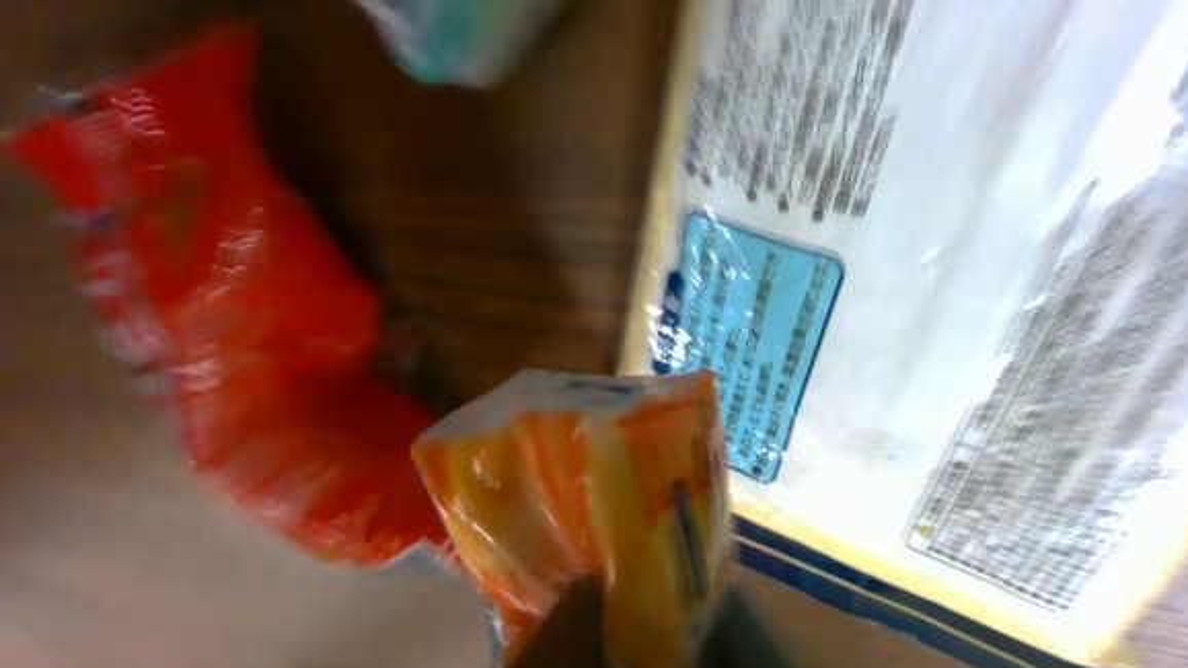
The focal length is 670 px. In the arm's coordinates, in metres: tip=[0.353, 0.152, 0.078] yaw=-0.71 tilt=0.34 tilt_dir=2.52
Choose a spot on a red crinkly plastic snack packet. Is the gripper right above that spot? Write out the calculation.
Red crinkly plastic snack packet: pixel (235, 301)
Where the gripper would land: (766, 365)
Error right in the image ≈ -0.129 m
Error up in the image ≈ 0.013 m
Image right, in the arm's axes = (cos(yaw), sin(yaw)) = (cos(-0.71), sin(-0.71)) = (0.758, -0.652)
Image up, in the arm's axes = (-sin(yaw), cos(yaw)) = (0.652, 0.758)
Move = error right * image right + error up * image up = -0.129 * (0.758, -0.652) + 0.013 * (0.652, 0.758) = (-0.089, 0.094) m
Target = tip + move = (0.353, 0.152) + (-0.089, 0.094) = (0.264, 0.246) m
Distance to move = sqrt((-0.089)^2 + 0.094^2) = 0.129 m
Lined up (within 0.02 m)? 0.129 >= 0.02, so no
